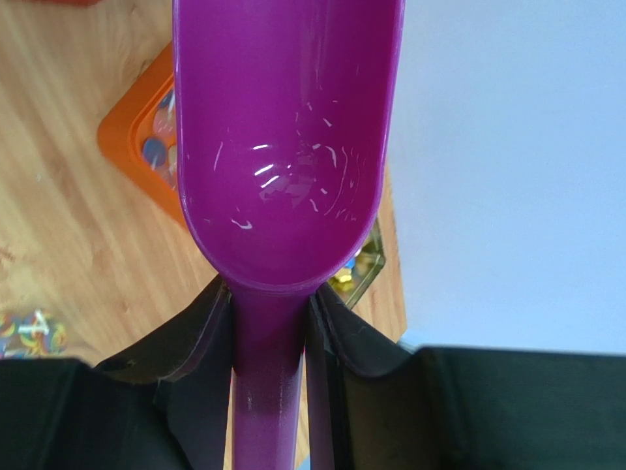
Operator: What's the camera's distance to the spot at column 119, row 273 (meters)? Roughly is fine.
Robot: Approx. 0.35 m
Operator: distance camera the spot at column 216, row 209
Measure in meters. Roughly is fine.
Robot: Approx. 0.12 m
Operator: Say the depth of the purple scoop @ column 285, row 147. Measure in meters. Roughly is fine.
Robot: Approx. 0.12 m
Operator: camera to the spot at column 503, row 81 distance pls
Measure in meters. Roughly is fine.
Robot: Approx. 0.50 m
Operator: Range to the spot at column 50, row 161 (meters)? Roughly is fine.
Robot: Approx. 0.29 m
Operator: Compute the norm of the vector from the purple scoop @ column 285, row 147 to the spot at column 214, row 211. Measure in meters. Roughly is fine.
Robot: Approx. 0.03 m
Operator: does the camera sit more than 0.09 m from the spot at column 214, row 211
Write 1 for yes and 0 for no.
Robot: 1
Operator: Determine the additional camera distance of the spot at column 580, row 297 over the spot at column 250, row 398. Measure in meters. Roughly is fine.
Robot: Approx. 0.46 m
